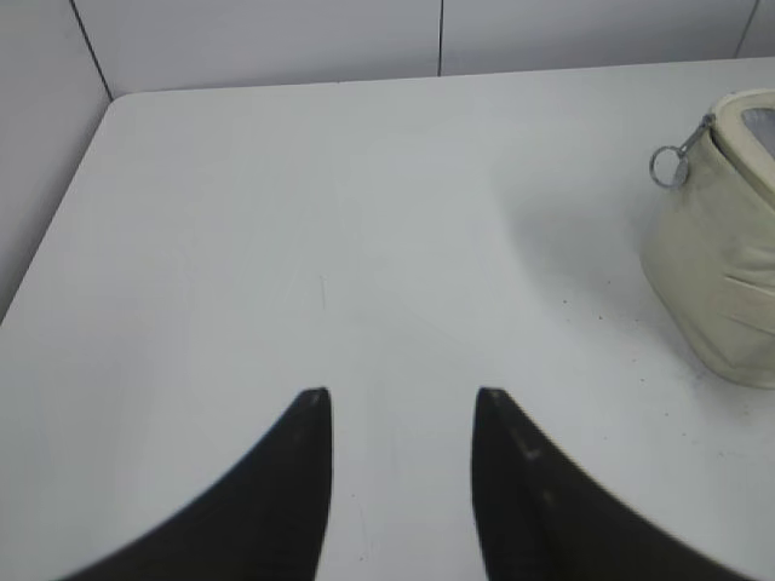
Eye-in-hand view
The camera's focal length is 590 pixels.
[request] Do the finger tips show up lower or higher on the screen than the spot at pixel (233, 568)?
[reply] Higher.
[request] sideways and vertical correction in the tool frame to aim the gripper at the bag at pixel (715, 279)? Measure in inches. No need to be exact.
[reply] 8 inches right, 3 inches down.
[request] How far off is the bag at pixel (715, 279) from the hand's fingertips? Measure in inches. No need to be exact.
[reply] About 14 inches.
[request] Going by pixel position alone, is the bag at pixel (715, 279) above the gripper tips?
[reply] Yes.
